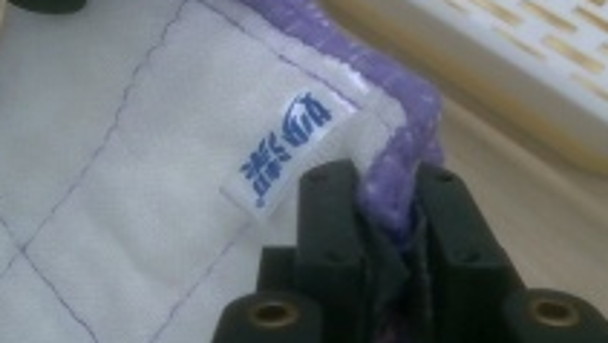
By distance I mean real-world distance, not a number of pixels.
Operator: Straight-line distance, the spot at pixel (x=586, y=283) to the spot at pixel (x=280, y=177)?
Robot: About 11.8 centimeters
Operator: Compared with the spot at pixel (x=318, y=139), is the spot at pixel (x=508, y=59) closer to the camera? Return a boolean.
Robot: False
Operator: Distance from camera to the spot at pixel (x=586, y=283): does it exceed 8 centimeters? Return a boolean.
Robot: True
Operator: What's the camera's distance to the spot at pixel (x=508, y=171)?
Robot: About 19.9 centimeters
